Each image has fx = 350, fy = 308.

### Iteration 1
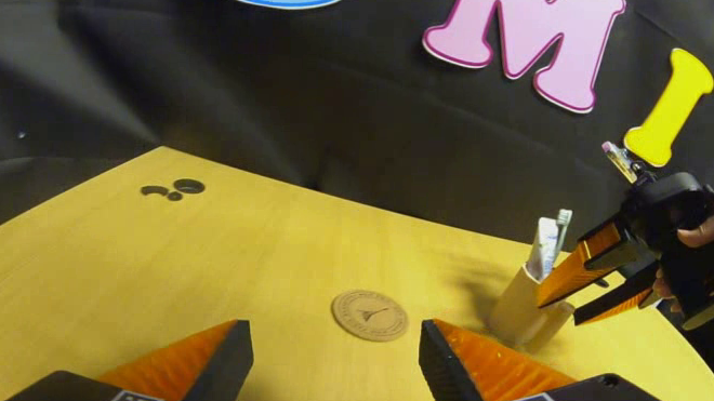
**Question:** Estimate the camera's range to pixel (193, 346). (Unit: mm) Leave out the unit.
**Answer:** 113

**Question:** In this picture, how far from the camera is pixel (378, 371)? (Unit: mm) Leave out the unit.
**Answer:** 286

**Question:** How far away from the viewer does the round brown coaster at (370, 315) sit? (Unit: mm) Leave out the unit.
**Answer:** 361

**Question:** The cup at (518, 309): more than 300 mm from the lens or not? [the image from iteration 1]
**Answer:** Yep.

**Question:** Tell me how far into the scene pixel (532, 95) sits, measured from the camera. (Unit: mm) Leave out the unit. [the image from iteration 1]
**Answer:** 522


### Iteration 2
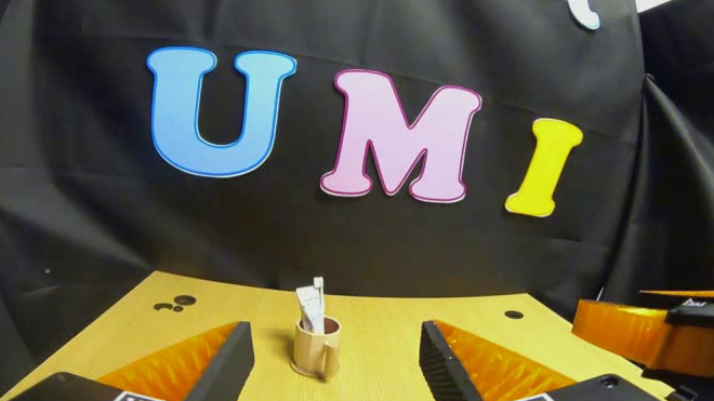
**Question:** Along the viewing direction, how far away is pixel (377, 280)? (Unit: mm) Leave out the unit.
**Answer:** 813

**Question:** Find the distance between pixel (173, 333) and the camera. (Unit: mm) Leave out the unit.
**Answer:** 543

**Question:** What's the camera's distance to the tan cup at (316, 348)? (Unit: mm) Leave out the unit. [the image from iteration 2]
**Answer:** 500

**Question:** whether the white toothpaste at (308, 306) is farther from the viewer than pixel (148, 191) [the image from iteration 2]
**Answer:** Nope.

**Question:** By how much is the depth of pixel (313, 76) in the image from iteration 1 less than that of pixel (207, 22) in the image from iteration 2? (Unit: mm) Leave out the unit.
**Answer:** 83

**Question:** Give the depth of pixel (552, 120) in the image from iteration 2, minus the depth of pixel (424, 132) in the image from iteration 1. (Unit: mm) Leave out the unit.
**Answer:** 178

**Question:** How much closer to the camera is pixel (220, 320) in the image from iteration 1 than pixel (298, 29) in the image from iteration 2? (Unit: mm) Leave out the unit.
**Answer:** 340

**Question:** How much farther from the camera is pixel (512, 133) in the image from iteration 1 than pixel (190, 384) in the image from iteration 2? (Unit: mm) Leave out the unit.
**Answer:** 473

